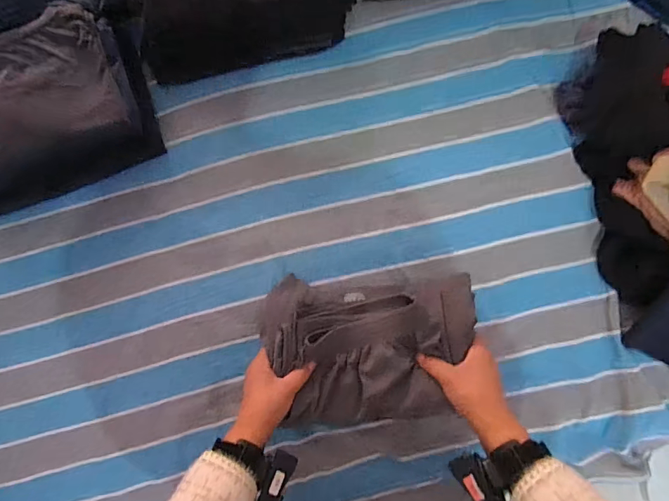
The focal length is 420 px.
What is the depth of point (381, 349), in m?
0.54
